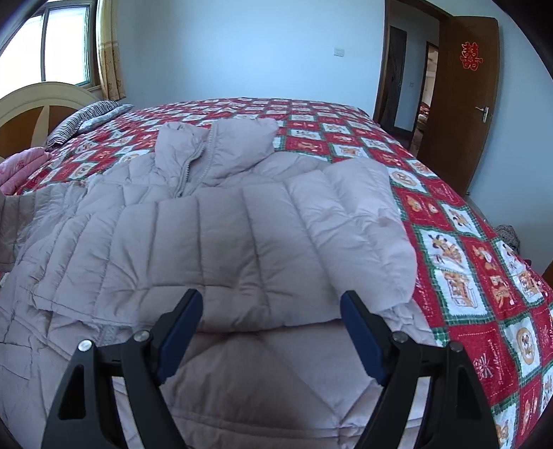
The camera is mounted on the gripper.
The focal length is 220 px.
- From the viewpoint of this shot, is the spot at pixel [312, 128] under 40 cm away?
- No
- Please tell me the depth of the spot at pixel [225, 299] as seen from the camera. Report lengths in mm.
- About 144 mm
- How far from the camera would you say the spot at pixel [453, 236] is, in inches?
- About 9.8 in
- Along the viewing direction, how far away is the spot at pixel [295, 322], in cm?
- About 13.2 cm
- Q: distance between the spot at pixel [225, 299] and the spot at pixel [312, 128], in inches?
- About 22.4 in
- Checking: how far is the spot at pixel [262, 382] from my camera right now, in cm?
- About 10.5 cm
